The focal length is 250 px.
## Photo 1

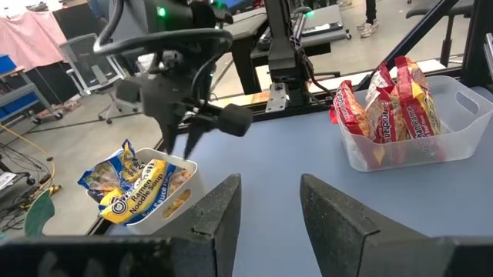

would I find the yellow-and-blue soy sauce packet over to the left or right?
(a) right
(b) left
(b)
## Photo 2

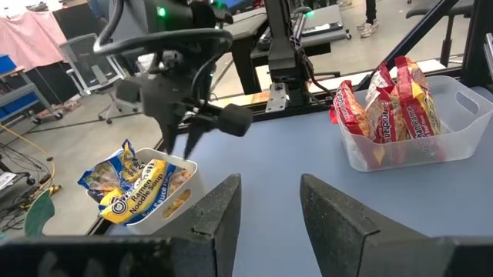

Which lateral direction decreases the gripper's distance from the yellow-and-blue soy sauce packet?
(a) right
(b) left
(b)
